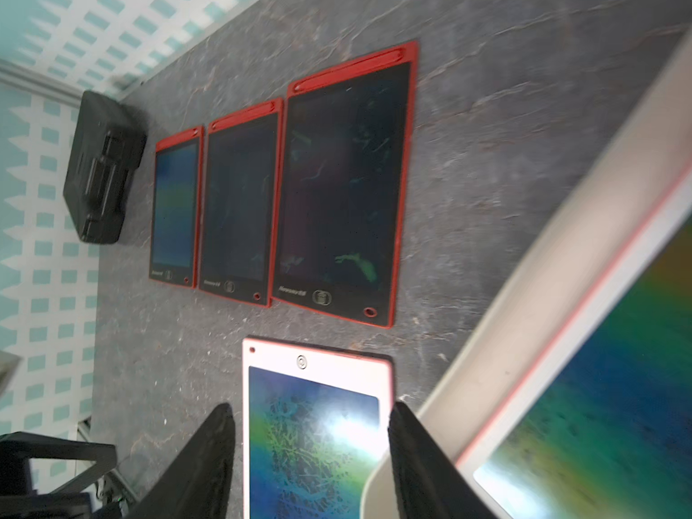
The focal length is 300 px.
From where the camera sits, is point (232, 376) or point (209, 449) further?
point (232, 376)

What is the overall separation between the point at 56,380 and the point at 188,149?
2.111 ft

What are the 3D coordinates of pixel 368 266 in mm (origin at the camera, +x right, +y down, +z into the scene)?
(18, 6, 271)

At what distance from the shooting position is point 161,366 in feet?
1.512

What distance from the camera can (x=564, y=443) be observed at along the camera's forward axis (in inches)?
7.62

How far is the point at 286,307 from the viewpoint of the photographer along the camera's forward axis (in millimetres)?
325

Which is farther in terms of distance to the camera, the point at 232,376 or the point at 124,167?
the point at 124,167

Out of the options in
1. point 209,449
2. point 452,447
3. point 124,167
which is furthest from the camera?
point 124,167

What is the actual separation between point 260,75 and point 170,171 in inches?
8.71

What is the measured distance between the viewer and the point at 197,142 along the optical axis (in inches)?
16.51

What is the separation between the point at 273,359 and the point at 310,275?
10.1cm

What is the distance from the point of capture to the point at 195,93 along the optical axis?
433 millimetres

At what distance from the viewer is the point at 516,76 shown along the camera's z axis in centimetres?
21.8

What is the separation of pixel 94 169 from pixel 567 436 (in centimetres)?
70.4

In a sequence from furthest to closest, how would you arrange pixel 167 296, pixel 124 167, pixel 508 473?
pixel 124 167
pixel 167 296
pixel 508 473

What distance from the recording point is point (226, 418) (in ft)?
0.278

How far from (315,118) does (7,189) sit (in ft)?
2.358

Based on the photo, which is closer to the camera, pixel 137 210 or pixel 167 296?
pixel 167 296

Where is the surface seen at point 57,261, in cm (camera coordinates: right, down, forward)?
(-66.9, 0.4, 62.9)

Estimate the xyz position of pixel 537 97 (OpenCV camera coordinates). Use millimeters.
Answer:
(124, -99, 212)

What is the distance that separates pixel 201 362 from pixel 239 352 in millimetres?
85

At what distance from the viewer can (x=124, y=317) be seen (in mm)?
543

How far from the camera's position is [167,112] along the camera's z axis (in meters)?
0.475
